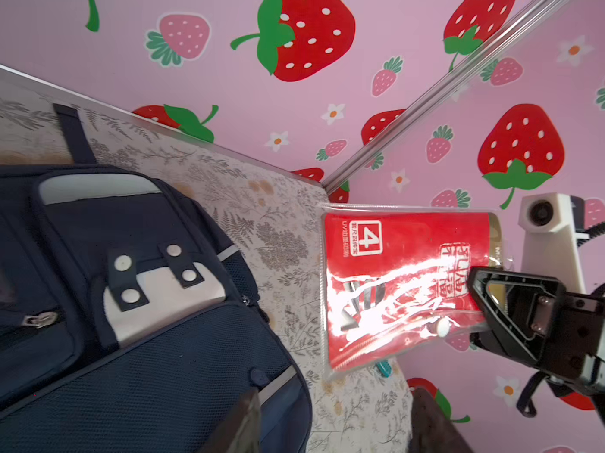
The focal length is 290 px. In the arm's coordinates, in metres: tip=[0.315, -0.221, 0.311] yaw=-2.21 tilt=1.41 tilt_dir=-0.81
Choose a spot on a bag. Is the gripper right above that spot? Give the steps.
Bag: pixel (92, 275)
Where the gripper would land: below the picture
Offset right in the picture ≈ -0.084 m
Offset up in the picture ≈ 0.145 m
Picture right, in the arm's axes = (cos(yaw), sin(yaw)) = (cos(-2.21), sin(-2.21)) = (-0.597, -0.803)
Picture up, in the arm's axes = (-sin(yaw), cos(yaw)) = (0.803, -0.597)
Move = offset right * picture right + offset up * picture up = -0.084 * (-0.597, -0.803) + 0.145 * (0.803, -0.597) = (0.167, -0.019) m
New position = tip + move = (0.315, -0.221) + (0.167, -0.019) = (0.482, -0.240) m
Length of the move = sqrt(0.167^2 + (-0.019)^2) = 0.168 m
Lined up (within 0.02 m)? 0.168 >= 0.02, so no
